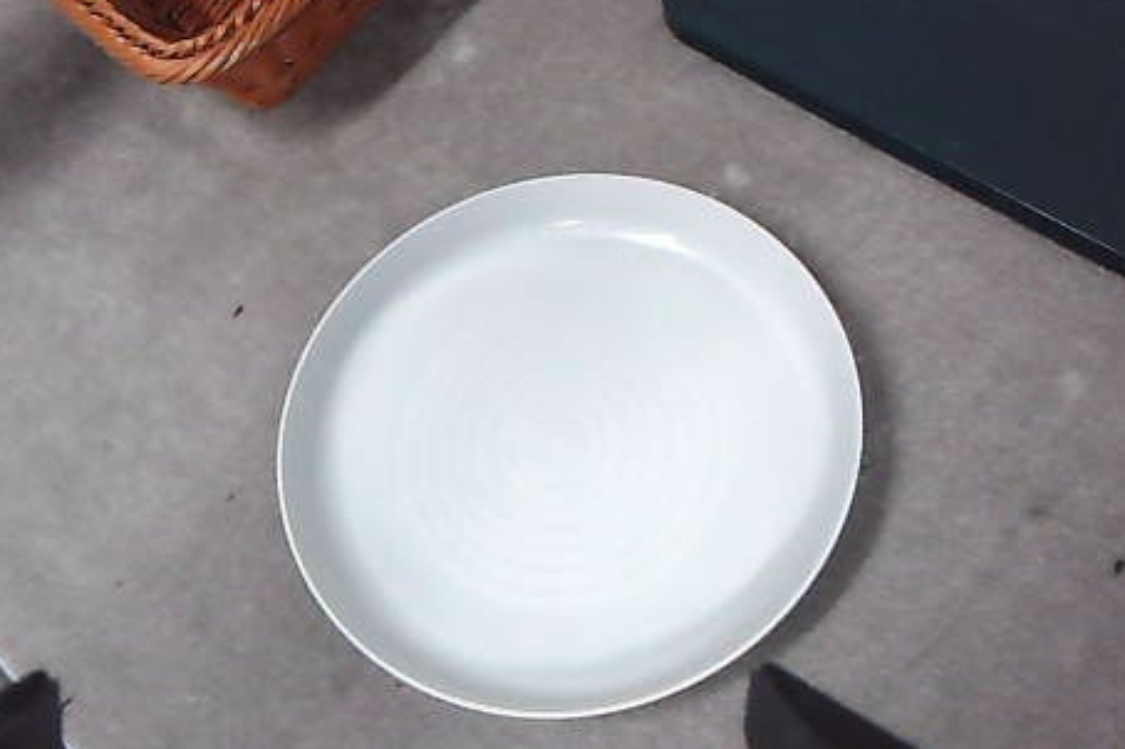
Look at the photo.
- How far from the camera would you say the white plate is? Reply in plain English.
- Looks like 367 mm.
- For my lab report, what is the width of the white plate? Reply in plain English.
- It's about 185 mm across.
